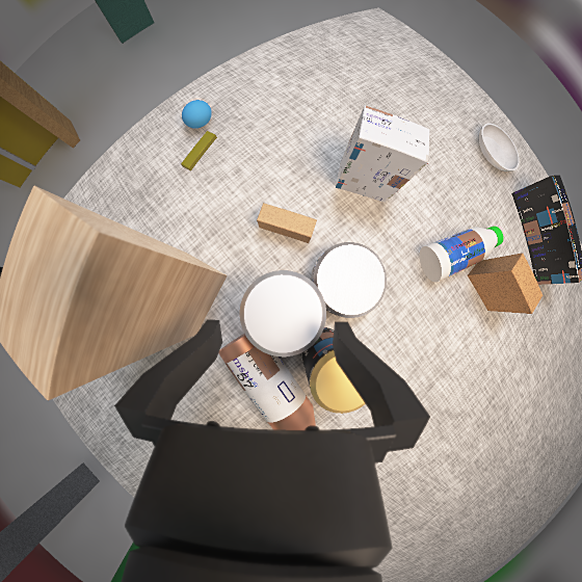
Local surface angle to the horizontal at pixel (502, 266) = 90 degrees
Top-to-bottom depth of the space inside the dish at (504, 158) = 0.024 m
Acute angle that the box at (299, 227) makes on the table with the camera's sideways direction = 18 degrees
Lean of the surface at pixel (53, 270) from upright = 90 degrees
